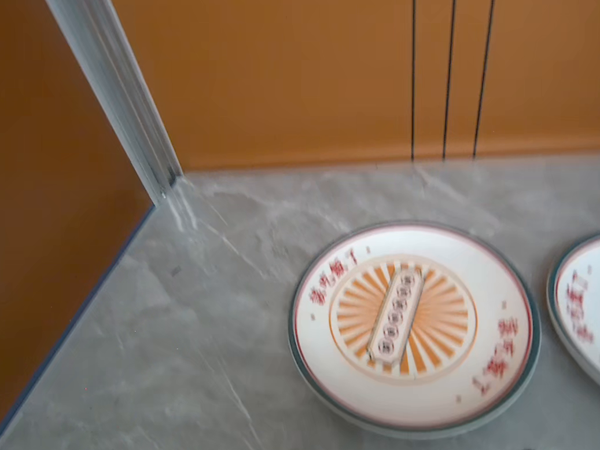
**Question:** What's the white sunburst plate near 413,335's width?
**Answer:** approx. 177 mm

**Question:** I'd like the distance from the camera to the white sunburst plate near 413,335.
**Answer:** approx. 295 mm

